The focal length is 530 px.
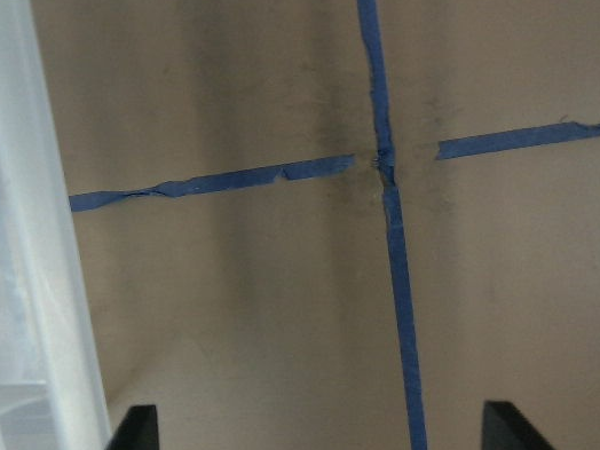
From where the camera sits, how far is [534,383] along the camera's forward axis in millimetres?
320

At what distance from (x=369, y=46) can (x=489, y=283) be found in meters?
0.15

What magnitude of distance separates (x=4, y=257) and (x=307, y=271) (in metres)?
0.18

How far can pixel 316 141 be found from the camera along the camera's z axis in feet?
0.97

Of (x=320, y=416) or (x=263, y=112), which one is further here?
(x=320, y=416)

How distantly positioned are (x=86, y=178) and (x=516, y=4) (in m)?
0.25

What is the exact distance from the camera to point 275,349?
323 mm

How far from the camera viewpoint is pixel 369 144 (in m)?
0.29

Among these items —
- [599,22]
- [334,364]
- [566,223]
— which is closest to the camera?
[599,22]

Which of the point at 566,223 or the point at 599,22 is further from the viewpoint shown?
the point at 566,223

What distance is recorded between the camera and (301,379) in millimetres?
327

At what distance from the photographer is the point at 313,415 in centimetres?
33.2

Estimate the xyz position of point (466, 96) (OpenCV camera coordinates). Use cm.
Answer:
(8.9, -6.9, 28.6)

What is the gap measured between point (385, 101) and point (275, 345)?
157 millimetres

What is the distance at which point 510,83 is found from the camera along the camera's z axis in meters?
0.28

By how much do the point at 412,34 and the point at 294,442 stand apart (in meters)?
0.25

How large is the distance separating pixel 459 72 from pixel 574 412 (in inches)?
8.39

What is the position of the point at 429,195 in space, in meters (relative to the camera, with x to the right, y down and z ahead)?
(0.073, -0.017, 0.299)

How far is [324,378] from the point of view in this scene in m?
0.33

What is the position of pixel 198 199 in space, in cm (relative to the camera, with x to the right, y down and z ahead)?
(-5.9, -1.5, 30.5)

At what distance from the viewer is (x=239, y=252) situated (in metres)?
0.31

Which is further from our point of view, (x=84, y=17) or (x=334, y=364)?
(x=334, y=364)

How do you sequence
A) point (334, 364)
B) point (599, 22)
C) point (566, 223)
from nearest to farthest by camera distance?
point (599, 22) → point (566, 223) → point (334, 364)
